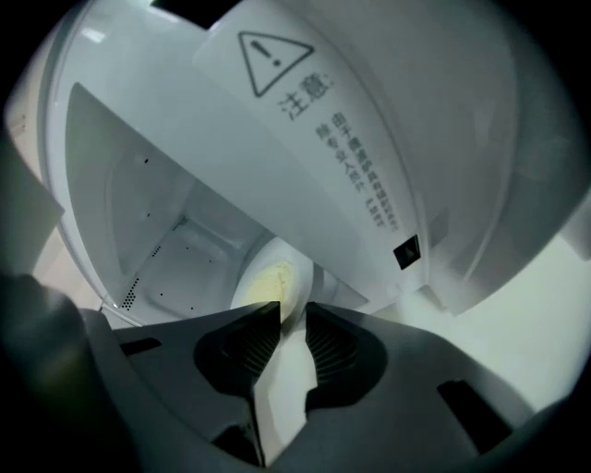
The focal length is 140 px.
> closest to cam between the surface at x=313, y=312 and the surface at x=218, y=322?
The surface at x=218, y=322
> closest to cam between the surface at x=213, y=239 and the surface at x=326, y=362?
The surface at x=326, y=362
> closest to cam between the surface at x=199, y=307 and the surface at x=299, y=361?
The surface at x=299, y=361
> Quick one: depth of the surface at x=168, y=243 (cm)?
24.9 centimetres
